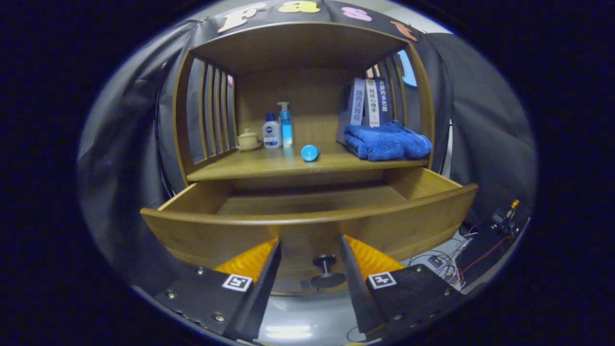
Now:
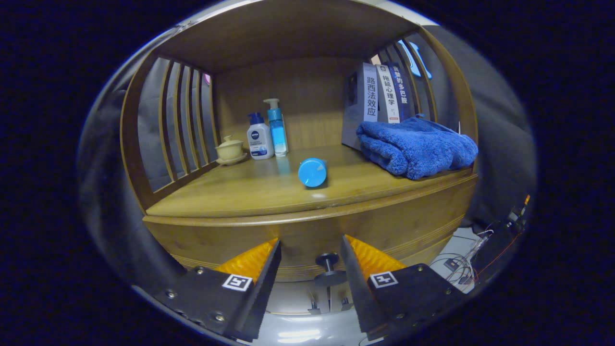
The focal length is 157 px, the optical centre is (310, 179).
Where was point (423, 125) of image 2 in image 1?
[394, 128]
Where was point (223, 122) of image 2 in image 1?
[241, 117]
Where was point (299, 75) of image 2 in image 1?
[306, 83]
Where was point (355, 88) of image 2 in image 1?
[348, 97]
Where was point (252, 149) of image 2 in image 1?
[265, 140]
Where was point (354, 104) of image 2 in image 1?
[346, 111]
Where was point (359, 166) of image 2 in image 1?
[342, 154]
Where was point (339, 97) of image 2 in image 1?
[337, 104]
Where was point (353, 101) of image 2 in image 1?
[345, 108]
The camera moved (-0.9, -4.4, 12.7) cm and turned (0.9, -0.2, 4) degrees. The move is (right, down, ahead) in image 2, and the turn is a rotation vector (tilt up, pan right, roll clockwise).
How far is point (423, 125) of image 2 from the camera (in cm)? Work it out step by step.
Match in image 1: (394, 128)
Lens distortion: too large to triangulate
Depth by eye ~ 23.2 cm
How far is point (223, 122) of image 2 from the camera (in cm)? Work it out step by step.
Match in image 1: (241, 117)
Lens distortion: too large to triangulate
Depth by eye ~ 42.1 cm
